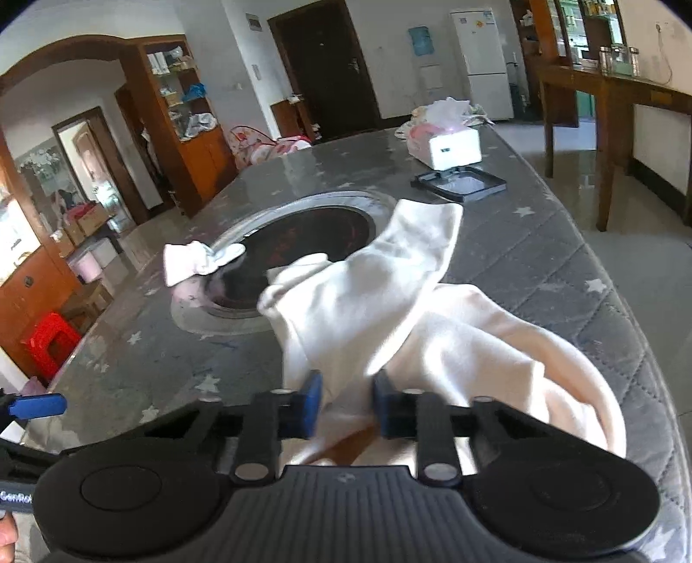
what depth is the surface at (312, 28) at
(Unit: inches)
119.9 in

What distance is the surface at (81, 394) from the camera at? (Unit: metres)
0.284 m

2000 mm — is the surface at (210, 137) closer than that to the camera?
no

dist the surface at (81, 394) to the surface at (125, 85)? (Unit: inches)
186.9 in

